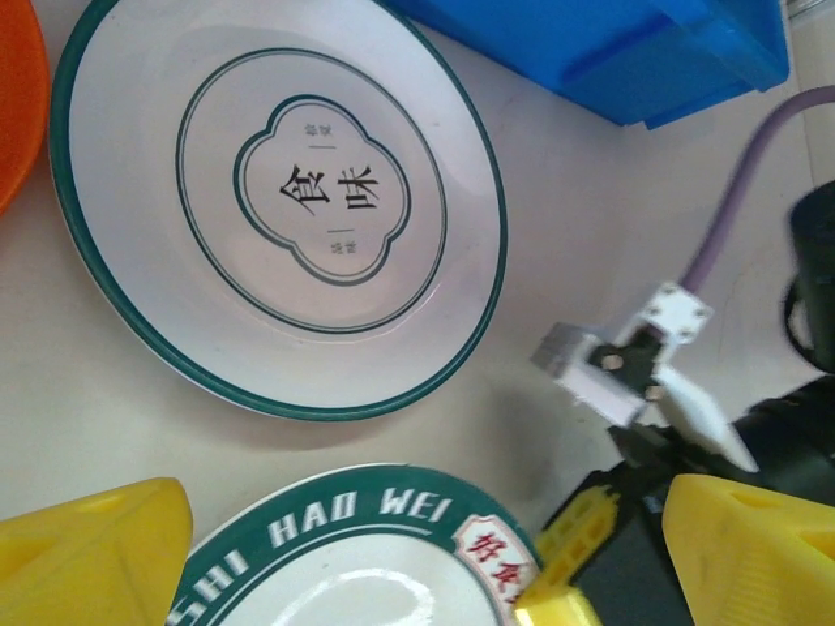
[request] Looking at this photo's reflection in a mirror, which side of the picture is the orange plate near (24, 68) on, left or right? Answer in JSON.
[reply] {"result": "right"}
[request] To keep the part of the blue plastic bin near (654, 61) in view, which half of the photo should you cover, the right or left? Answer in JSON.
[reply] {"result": "left"}
